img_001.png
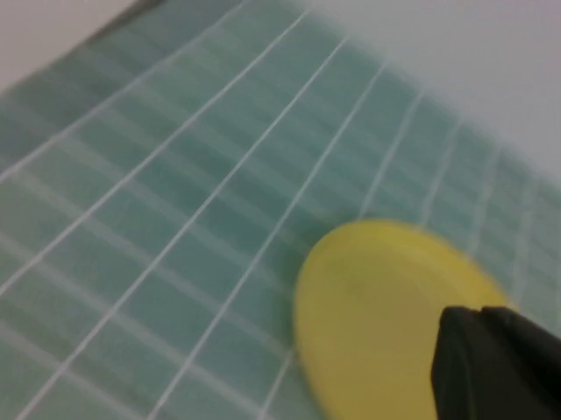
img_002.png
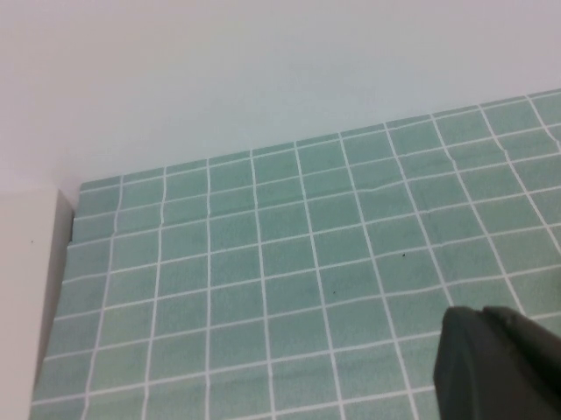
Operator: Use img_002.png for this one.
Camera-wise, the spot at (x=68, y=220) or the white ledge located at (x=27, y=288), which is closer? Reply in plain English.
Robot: The white ledge located at (x=27, y=288) sits closer.
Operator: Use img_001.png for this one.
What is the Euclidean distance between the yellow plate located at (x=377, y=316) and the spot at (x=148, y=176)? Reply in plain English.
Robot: About 20.1 cm apart.
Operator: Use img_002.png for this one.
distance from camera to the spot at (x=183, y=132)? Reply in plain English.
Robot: The depth is 62.6 cm.
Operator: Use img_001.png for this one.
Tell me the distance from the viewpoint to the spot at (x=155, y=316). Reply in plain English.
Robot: It's roughly 33.4 cm from the lens.
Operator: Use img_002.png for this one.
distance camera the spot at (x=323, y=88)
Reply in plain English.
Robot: Estimated at 59.9 cm.
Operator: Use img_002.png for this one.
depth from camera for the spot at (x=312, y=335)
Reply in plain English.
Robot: Close to 47.2 cm.
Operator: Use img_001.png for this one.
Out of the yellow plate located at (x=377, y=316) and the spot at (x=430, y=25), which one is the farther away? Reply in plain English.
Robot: The spot at (x=430, y=25) is the farther one.
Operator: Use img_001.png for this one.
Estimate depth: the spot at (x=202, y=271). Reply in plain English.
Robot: 36.5 cm, roughly.
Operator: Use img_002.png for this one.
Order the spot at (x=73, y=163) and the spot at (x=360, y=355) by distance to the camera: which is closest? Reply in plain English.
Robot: Pretty sure it's the spot at (x=360, y=355).
